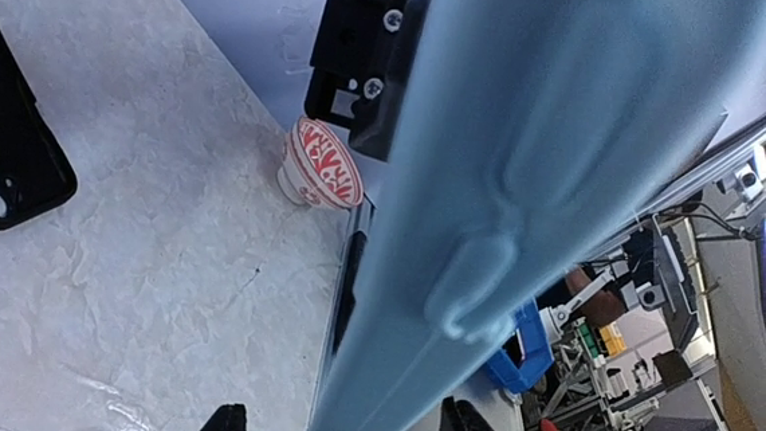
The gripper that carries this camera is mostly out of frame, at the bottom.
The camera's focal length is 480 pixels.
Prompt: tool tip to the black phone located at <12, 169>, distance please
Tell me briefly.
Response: Estimated at 9.5 inches.

